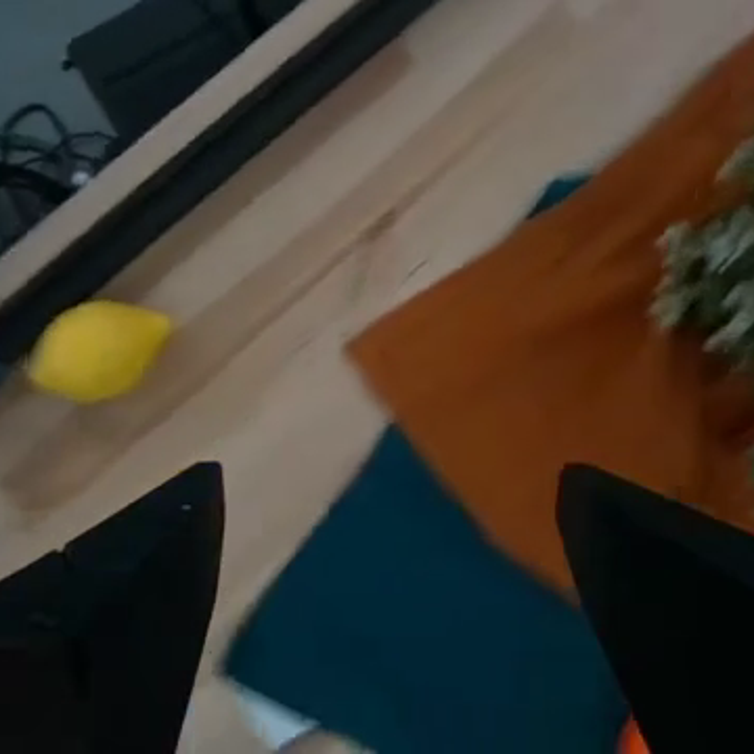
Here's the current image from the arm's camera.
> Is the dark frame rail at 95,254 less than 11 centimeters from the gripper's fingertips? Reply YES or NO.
NO
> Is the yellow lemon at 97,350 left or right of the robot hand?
left
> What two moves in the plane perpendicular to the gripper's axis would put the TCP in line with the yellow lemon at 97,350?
left 4.4 inches, down 1.2 inches
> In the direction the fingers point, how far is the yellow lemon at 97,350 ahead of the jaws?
about 7.1 inches
